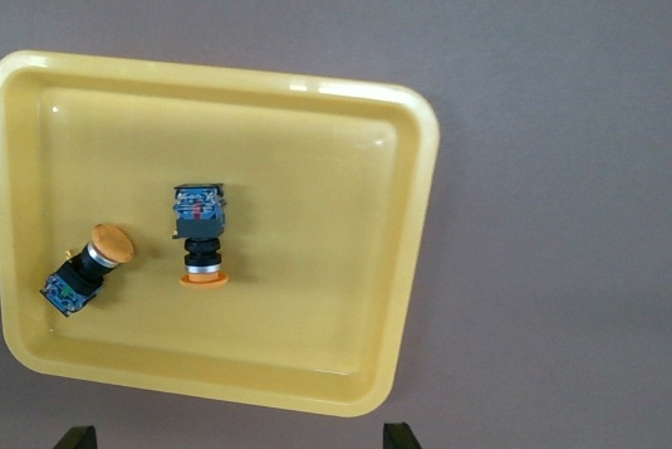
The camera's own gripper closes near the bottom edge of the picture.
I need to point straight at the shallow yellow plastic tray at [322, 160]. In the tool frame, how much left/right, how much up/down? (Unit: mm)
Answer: Go 51 millimetres to the right and 108 millimetres up.
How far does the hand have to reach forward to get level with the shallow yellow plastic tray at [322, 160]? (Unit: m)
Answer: It's 0.224 metres.
